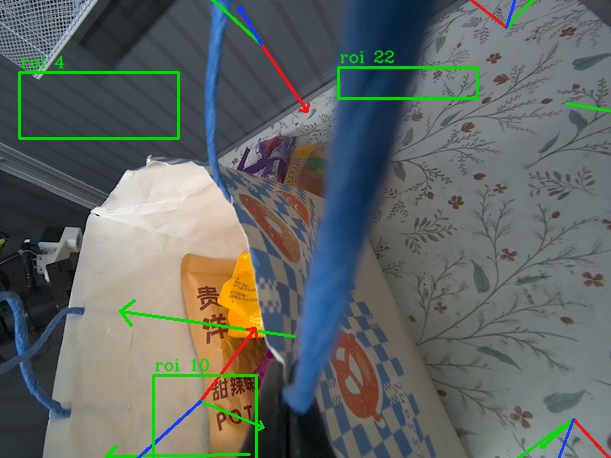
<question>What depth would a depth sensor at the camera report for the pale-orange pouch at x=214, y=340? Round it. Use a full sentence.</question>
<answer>In this image, the depth of the pale-orange pouch at x=214, y=340 is roughly 27 centimeters.</answer>
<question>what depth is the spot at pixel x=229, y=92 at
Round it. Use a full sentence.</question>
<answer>In camera coordinates, the spot at pixel x=229, y=92 has a depth of 59 centimeters.</answer>
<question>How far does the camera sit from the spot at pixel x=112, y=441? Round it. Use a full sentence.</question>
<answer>The range from the camera to the spot at pixel x=112, y=441 is 21 centimeters.</answer>
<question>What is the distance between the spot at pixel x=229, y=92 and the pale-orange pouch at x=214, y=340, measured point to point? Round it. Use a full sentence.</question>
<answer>The segment joining the spot at pixel x=229, y=92 and the pale-orange pouch at x=214, y=340 has a length of 52 centimeters.</answer>
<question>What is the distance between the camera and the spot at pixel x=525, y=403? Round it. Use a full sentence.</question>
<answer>From where the picture was taken, the spot at pixel x=525, y=403 is about 26 centimeters away.</answer>
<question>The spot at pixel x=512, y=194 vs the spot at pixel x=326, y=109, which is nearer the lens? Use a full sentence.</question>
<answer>Looking at the spot at pixel x=512, y=194 and the spot at pixel x=326, y=109, what sits nearer the lens is the spot at pixel x=512, y=194.</answer>
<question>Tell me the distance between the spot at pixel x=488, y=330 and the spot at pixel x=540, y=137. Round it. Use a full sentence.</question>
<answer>As the crow flies, the spot at pixel x=488, y=330 to the spot at pixel x=540, y=137 is 22 centimeters.</answer>
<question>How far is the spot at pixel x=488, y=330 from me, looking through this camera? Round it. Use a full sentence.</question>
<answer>The z-distance from the camera to the spot at pixel x=488, y=330 is 29 centimeters.</answer>
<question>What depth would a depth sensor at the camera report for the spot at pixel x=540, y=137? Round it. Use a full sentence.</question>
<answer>Along the camera's viewing axis, the spot at pixel x=540, y=137 is 33 centimeters out.</answer>
